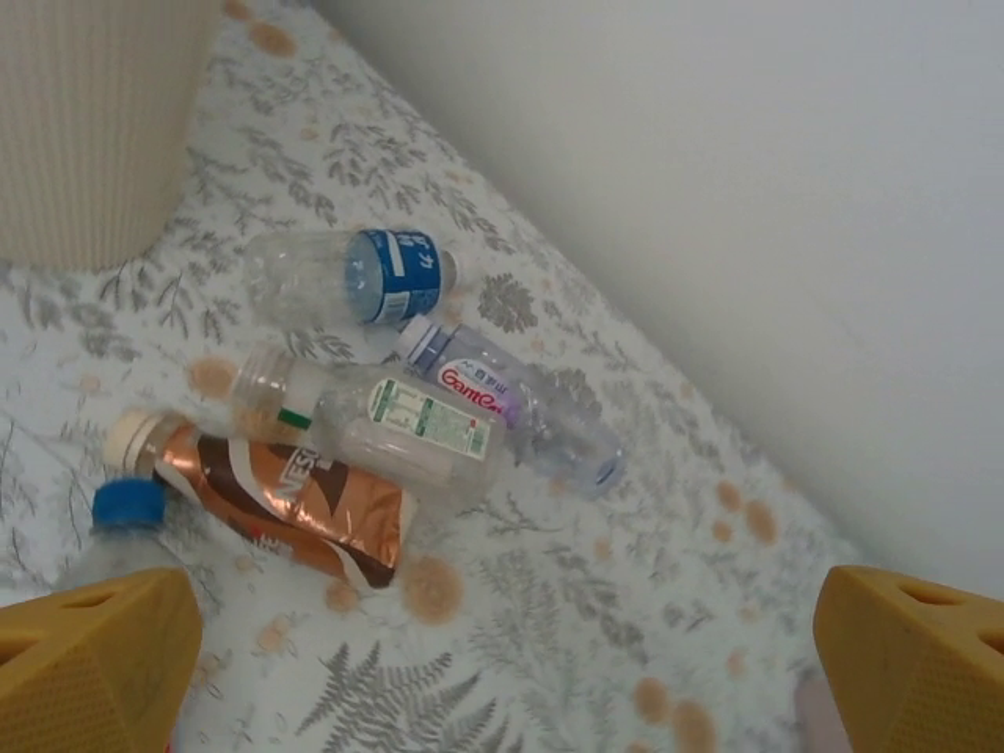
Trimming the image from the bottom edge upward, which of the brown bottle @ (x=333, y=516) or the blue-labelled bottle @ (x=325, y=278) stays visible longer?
The blue-labelled bottle.
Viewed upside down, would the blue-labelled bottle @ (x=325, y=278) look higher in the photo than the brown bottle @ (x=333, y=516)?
No.
